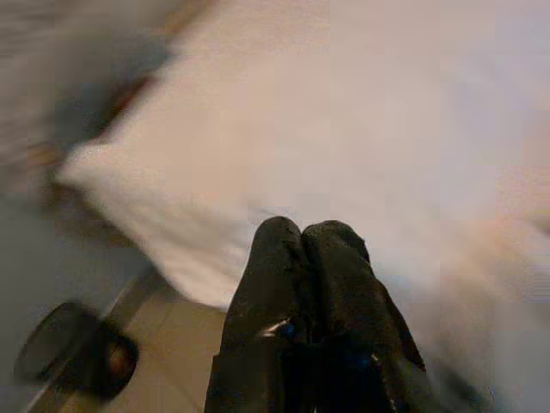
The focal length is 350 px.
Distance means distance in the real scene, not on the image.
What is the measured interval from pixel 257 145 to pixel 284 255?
256 millimetres

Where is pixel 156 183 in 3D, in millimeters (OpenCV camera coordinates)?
(-144, -26, 430)

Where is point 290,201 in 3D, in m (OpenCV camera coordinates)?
(0.012, -0.002, 0.256)

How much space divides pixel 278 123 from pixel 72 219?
901 millimetres

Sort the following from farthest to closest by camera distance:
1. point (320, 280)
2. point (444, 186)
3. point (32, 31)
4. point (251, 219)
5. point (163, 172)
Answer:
point (32, 31) → point (163, 172) → point (251, 219) → point (444, 186) → point (320, 280)

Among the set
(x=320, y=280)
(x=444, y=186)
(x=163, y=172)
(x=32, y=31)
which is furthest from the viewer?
(x=32, y=31)

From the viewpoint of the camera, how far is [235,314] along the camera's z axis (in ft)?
0.216

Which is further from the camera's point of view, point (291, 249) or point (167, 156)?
point (167, 156)

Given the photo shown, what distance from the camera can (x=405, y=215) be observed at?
189 mm

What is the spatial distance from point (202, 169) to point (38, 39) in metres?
0.776

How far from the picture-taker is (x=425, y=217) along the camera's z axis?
18.1 centimetres

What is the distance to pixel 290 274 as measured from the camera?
6.8cm

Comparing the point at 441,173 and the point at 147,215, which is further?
the point at 147,215

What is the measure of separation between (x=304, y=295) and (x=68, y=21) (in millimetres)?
1028

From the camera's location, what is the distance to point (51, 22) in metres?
0.846

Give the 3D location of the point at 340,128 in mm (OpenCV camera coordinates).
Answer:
(50, -57, 261)

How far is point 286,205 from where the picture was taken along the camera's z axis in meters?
0.257

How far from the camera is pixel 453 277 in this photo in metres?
0.157

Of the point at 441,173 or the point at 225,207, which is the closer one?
the point at 441,173

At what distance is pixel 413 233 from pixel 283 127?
0.167 m

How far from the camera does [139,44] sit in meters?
0.859

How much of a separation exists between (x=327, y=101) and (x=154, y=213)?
9.98 inches

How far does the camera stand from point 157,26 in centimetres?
87.6
